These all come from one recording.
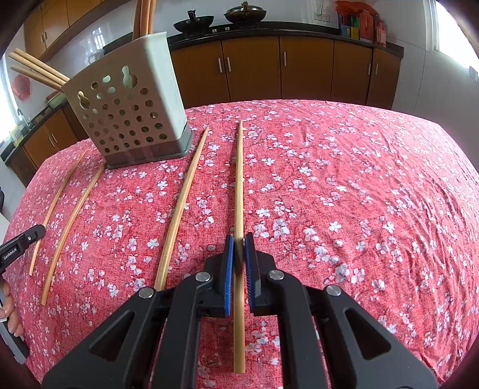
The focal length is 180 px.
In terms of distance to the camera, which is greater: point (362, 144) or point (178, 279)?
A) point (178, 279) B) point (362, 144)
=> B
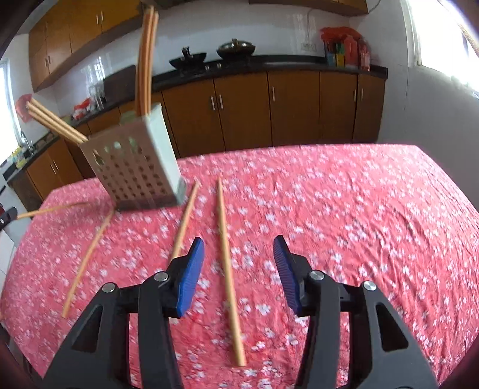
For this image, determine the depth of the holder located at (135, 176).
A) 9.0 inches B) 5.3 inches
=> A
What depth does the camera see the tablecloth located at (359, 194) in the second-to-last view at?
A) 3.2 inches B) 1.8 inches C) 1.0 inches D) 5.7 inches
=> D
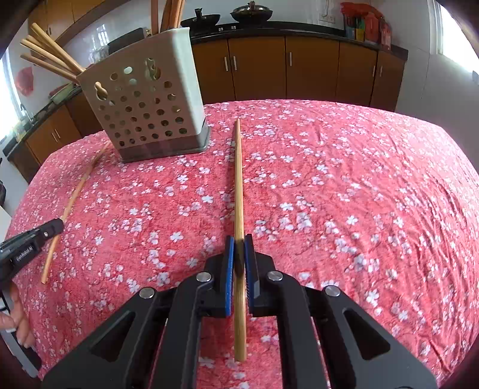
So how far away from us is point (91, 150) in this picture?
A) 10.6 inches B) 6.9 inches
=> A
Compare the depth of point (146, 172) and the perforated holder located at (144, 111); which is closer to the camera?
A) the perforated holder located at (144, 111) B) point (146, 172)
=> A
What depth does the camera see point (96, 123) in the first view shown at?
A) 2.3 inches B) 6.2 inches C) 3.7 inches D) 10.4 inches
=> B
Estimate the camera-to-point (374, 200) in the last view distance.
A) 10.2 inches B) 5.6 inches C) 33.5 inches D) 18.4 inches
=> B
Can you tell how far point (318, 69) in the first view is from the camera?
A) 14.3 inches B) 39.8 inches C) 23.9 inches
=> B
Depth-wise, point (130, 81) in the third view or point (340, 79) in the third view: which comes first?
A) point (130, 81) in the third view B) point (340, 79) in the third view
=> A
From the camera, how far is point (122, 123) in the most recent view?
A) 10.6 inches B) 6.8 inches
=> B
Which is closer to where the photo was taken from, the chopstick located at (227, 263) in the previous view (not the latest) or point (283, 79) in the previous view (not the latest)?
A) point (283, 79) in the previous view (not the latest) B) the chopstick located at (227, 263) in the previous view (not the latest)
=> B
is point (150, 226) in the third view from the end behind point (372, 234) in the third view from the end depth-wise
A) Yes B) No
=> A
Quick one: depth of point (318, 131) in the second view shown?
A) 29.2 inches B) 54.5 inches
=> B
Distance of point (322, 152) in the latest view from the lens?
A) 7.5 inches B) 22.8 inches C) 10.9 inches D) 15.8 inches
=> A
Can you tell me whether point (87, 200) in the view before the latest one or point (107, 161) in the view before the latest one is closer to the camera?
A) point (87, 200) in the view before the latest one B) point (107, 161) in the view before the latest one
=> B
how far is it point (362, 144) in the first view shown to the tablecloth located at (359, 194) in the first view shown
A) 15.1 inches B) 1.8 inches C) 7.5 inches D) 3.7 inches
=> D
